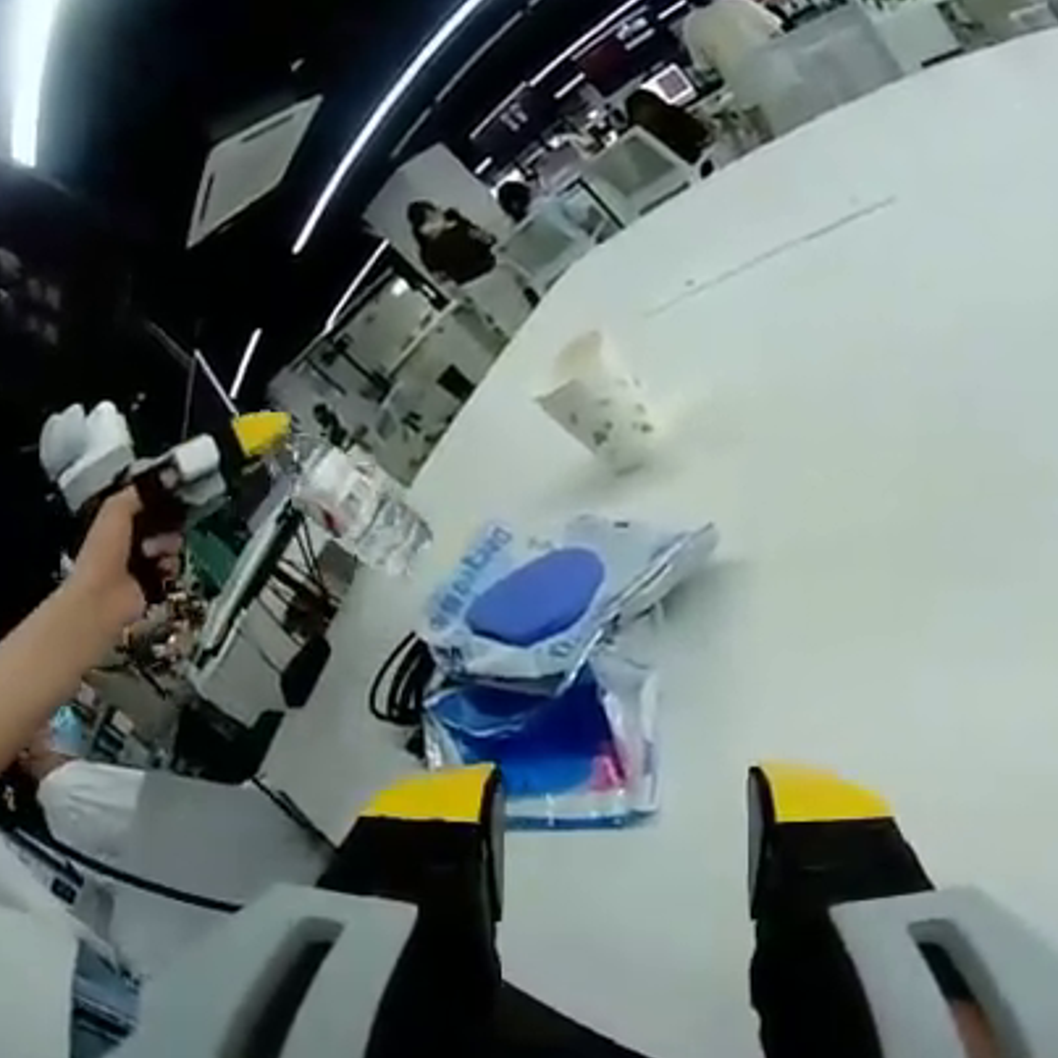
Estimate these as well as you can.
If the bottle near (x=363, y=510) slid steadily leftward across the picture while the flat white power strip stayed put, would their side-to-side gap shrink at first?
no

Suppose the paper cup and the bottle near (x=363, y=510) swapped positions. From the camera's view, which side of the bottle near (x=363, y=510) would the paper cup sit on, left or right?
left

Seen from the camera, which direction should I sweep my arm to get from the flat white power strip over to the paper cup: left or right?
left

